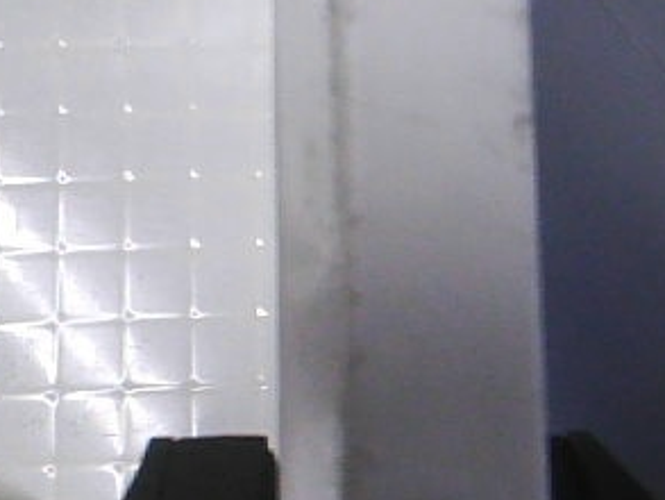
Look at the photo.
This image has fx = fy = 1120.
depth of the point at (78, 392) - 29.6 centimeters
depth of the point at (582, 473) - 10.2 centimeters
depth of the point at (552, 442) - 10.9 centimeters
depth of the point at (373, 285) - 8.1 centimeters
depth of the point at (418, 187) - 8.3 centimeters
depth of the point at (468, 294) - 8.1 centimeters
